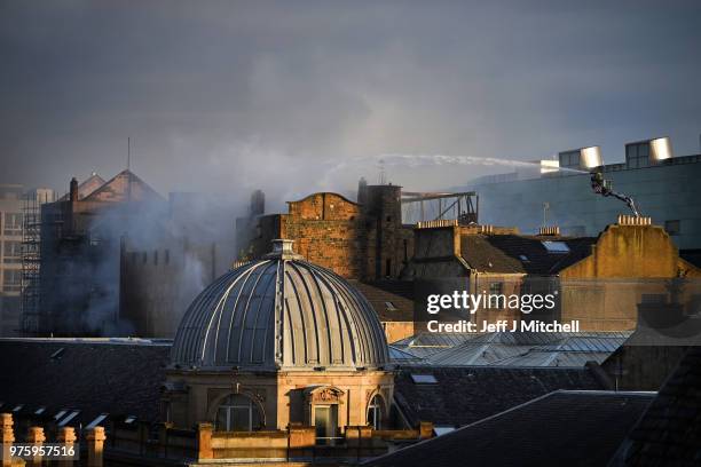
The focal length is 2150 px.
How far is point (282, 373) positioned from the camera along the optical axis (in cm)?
7881

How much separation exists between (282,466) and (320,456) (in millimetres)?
1646

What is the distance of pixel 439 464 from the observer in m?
57.7

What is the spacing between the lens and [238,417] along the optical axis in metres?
78.8

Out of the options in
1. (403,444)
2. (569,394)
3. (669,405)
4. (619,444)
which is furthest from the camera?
(403,444)

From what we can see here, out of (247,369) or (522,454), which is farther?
(247,369)

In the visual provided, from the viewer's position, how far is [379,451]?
76625 mm

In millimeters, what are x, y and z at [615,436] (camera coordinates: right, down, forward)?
(6847, 5250, 55406)

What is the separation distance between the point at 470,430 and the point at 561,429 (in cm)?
386

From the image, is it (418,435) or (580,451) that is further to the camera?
(418,435)

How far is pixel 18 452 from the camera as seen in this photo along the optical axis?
79.1 meters

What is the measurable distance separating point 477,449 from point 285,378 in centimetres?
2141

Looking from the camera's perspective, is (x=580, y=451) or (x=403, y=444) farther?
(x=403, y=444)

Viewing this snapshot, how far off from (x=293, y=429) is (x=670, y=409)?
36.3 m

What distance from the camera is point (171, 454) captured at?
256ft

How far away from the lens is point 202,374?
79375mm

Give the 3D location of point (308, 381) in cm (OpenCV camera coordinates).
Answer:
(-155, 549, 7944)

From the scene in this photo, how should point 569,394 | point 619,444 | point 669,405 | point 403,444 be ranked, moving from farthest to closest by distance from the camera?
point 403,444 > point 569,394 > point 619,444 > point 669,405

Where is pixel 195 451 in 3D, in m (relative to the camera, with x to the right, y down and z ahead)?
(-5.53, 7.77, 76.44)

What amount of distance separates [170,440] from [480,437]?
2130cm

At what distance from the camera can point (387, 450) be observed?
3017 inches

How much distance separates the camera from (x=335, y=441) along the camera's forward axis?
78625 mm

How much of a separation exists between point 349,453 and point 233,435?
13.8ft
